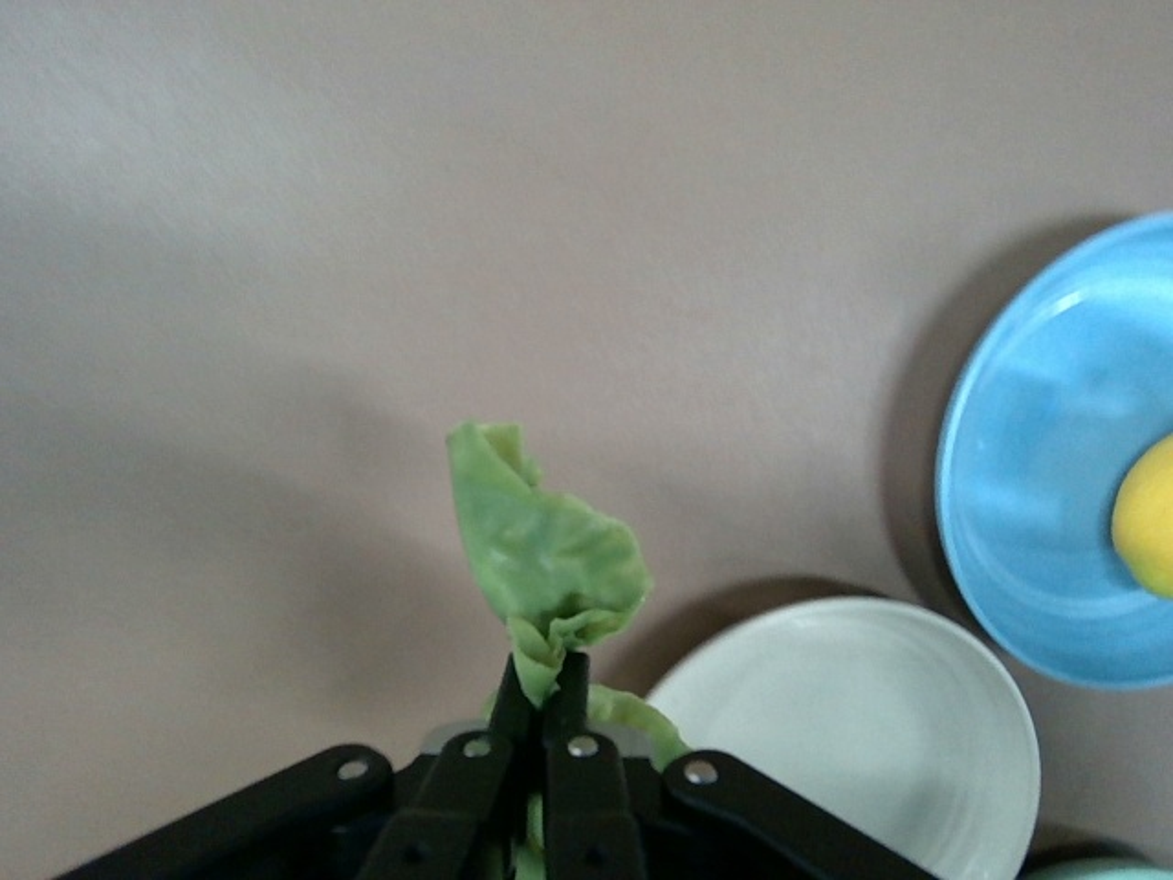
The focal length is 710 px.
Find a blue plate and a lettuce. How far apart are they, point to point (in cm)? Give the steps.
Blue plate: at (1045, 497), depth ≈ 30.3 cm
Lettuce: at (547, 561), depth ≈ 14.8 cm
Gap in the image plane ≈ 20.4 cm
Depth gap = 30.3 - 14.8 = 15.5 cm
Straight-line distance = √(gap in the image plane² + depth gap²) = √(20.4² + 15.5²) = 25.6 cm
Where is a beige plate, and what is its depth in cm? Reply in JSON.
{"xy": [862, 732], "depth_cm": 31.1}
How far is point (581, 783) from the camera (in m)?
0.105
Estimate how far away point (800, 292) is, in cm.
27.9
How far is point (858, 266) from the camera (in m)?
0.280
